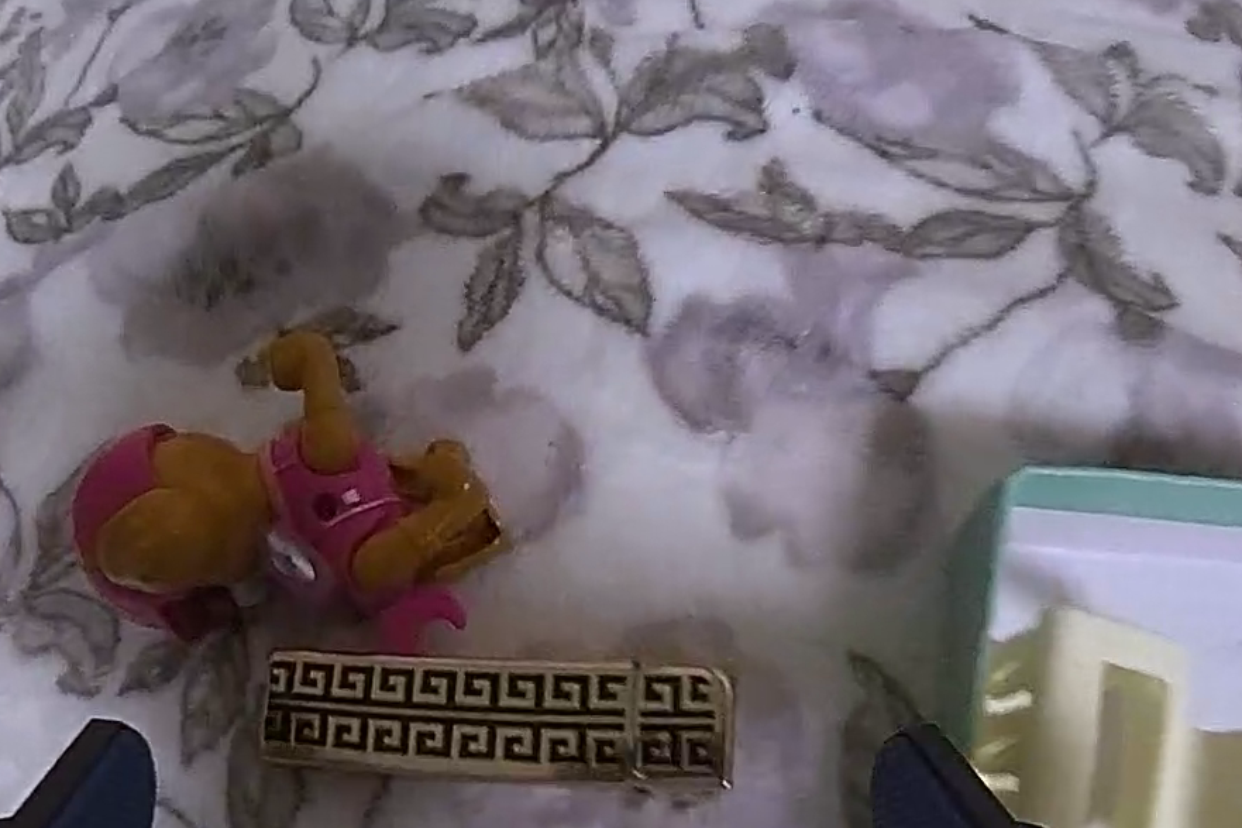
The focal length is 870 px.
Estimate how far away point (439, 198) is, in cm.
19.8
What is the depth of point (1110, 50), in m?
0.18
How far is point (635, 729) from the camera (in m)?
0.13
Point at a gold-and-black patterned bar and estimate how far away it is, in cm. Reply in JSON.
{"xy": [422, 717], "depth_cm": 13.9}
